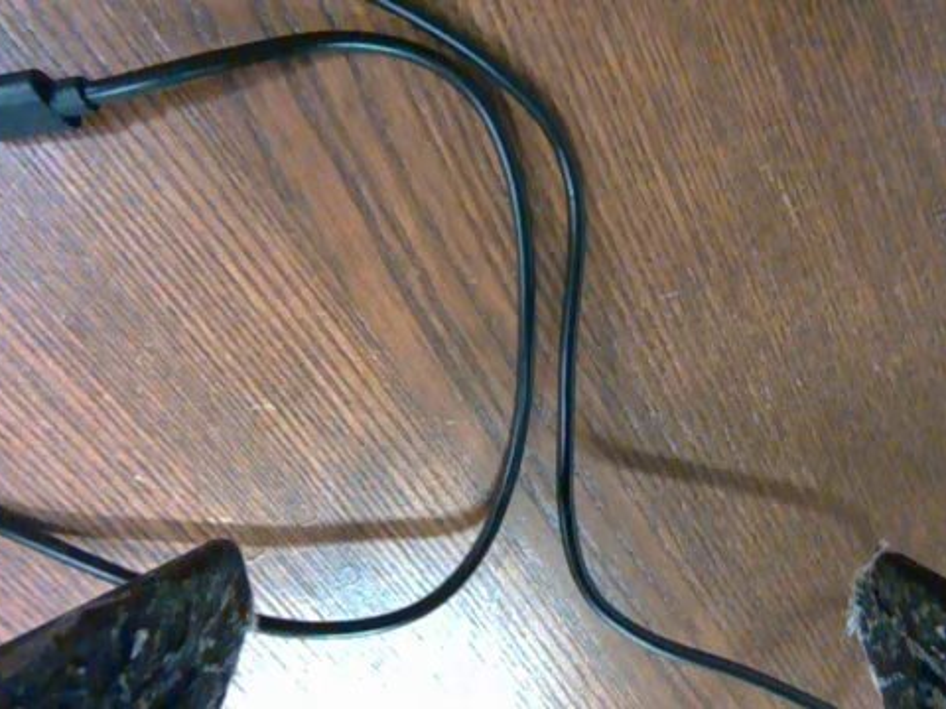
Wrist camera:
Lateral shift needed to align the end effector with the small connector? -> Left 9.2 centimetres
